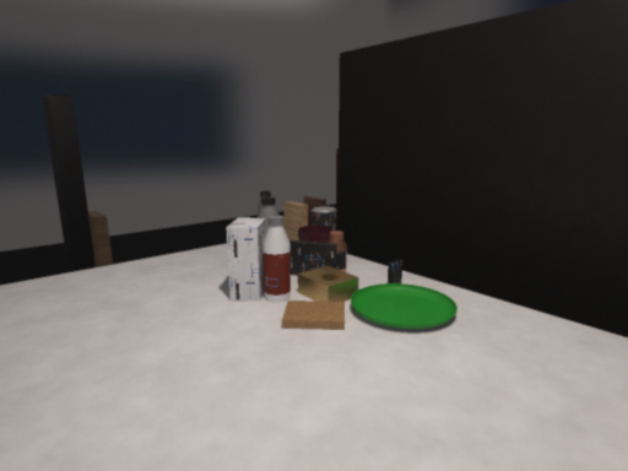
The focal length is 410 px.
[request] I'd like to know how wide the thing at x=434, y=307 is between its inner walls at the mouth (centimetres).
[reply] 18.3
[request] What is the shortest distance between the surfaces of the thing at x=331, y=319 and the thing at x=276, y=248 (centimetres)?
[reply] 3.1
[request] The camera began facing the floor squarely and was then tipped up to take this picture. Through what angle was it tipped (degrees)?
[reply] 76
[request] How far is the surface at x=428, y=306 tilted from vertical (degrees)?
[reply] 89
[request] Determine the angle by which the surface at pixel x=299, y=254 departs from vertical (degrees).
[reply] 0
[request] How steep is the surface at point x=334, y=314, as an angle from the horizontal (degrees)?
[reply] 1
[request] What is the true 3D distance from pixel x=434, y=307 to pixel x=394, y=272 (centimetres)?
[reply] 11.8
